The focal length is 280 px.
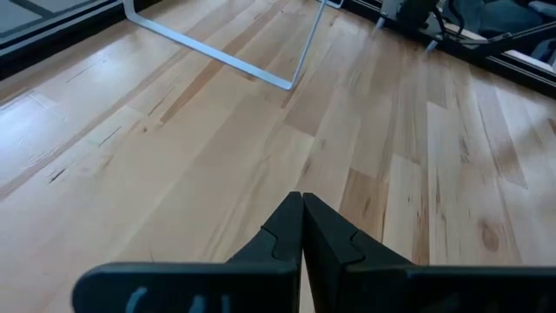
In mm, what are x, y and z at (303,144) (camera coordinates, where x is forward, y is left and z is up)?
(290, -25, 15)

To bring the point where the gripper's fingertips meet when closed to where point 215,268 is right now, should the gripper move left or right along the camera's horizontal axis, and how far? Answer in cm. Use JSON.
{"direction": "left", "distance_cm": 1.8}

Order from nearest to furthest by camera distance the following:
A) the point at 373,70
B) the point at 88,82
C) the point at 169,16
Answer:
the point at 88,82
the point at 169,16
the point at 373,70

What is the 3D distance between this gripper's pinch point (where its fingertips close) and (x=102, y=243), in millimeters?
154

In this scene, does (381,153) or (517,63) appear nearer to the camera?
(381,153)

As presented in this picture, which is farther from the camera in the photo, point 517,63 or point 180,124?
point 517,63

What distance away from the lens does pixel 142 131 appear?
251 millimetres

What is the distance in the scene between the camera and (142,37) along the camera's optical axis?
13.14 inches

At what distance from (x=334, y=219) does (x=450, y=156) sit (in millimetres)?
323

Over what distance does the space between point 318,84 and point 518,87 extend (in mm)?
429

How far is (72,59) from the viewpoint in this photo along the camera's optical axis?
0.283 m

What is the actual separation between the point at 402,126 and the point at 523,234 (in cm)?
16.7

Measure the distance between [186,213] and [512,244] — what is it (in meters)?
0.313

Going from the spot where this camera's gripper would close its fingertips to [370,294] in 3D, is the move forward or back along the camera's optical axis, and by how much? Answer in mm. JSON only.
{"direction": "back", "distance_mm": 61}

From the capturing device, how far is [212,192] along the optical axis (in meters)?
0.231

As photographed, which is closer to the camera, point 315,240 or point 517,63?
point 315,240

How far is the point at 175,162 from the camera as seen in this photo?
24.0 centimetres

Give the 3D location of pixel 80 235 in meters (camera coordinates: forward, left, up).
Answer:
(0.186, 0.133, -0.051)

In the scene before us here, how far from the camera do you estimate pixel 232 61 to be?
13.69 inches

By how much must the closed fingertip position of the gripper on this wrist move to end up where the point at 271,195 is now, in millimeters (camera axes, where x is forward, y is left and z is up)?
(134, 17, -12)

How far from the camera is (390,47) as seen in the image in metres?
0.492

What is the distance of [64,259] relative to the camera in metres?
0.175

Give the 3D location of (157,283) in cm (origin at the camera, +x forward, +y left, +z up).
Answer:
(3.5, 1.5, -1.5)

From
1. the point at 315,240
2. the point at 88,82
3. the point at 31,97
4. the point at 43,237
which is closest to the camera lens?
the point at 315,240

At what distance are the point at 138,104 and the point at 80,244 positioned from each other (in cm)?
13.8

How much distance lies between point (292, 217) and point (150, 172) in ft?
0.598

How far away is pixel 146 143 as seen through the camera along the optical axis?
0.799 feet
